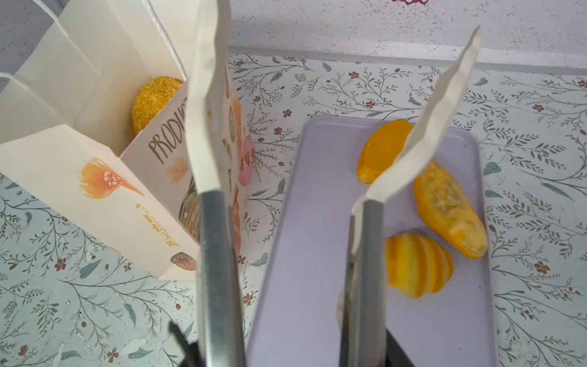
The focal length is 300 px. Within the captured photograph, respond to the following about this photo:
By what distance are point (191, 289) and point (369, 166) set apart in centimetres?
28.1

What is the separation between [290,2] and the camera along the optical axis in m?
0.566

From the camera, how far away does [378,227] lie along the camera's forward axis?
0.084 m

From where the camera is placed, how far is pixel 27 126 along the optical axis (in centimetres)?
22.8

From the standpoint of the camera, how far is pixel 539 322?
1.103ft

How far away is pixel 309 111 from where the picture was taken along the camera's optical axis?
53.2cm

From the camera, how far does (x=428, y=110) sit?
10.3 cm

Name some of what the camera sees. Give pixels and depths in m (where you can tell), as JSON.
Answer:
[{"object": "smooth orange bread", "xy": [380, 148]}, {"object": "lilac tray", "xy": [303, 260], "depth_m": 0.403}, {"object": "ribbed roll", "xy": [419, 265], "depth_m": 0.334}]

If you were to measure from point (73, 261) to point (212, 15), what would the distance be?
1.603ft

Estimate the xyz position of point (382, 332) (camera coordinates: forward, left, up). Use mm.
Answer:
(77, -23, -35)

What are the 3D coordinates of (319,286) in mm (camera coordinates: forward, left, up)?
(385, -34, -122)

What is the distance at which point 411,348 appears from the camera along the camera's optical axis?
340mm

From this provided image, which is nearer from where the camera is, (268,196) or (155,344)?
(155,344)

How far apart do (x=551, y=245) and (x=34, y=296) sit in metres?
0.697

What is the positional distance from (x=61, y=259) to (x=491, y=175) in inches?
25.39

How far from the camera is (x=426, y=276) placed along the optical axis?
333 mm

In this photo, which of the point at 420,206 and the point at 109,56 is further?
the point at 420,206
